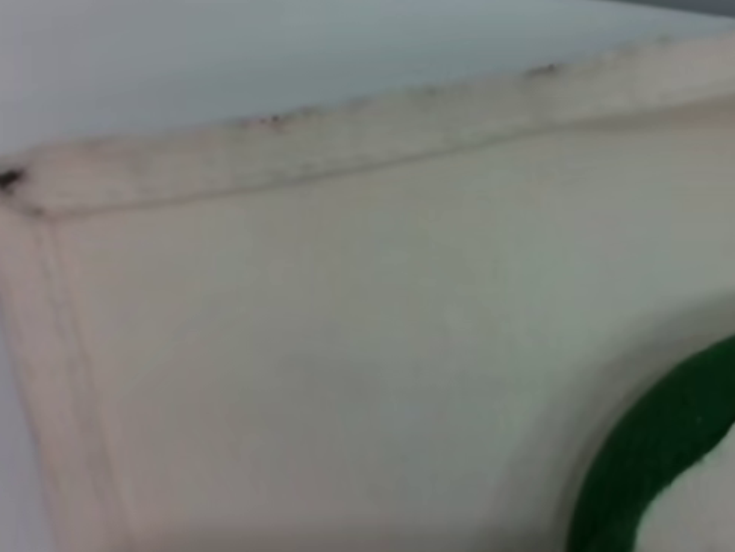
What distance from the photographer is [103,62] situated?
0.895 feet

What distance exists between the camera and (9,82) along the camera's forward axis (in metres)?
0.268

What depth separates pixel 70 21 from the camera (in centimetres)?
27.4

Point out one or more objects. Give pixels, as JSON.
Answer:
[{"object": "green strap", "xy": [652, 449]}, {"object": "bag", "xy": [275, 375]}]

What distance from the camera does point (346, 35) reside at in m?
0.286

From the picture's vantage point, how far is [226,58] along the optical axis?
27.8 centimetres
